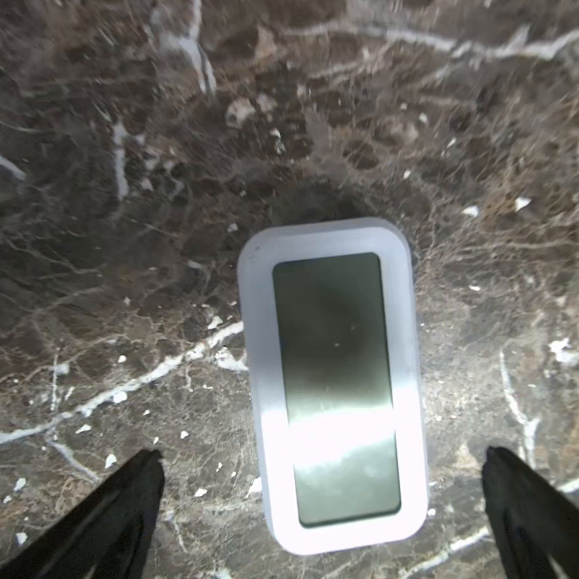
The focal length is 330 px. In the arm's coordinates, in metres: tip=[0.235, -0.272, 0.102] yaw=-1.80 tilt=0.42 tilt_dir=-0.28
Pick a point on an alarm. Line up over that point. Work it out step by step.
Alarm: pixel (333, 387)
Going straight down, the gripper lands at: (314, 394)
Offset right in the picture ~ 0.009 m
Offset up in the picture ~ 0.003 m
Picture right, in the arm's axes = (cos(yaw), sin(yaw)) = (cos(-1.80), sin(-1.80)) = (-0.227, -0.974)
Picture up, in the arm's axes = (-sin(yaw), cos(yaw)) = (0.974, -0.227)
Move = offset right * picture right + offset up * picture up = 0.009 * (-0.227, -0.974) + 0.003 * (0.974, -0.227) = (0.001, -0.009) m
Goal = tip + move = (0.235, -0.272) + (0.001, -0.009) = (0.236, -0.281) m
Distance to move = sqrt(0.001**2 + (-0.009)**2) = 0.009 m
Lined up before the move (within 0.02 m)? 0.009 < 0.02, so yes
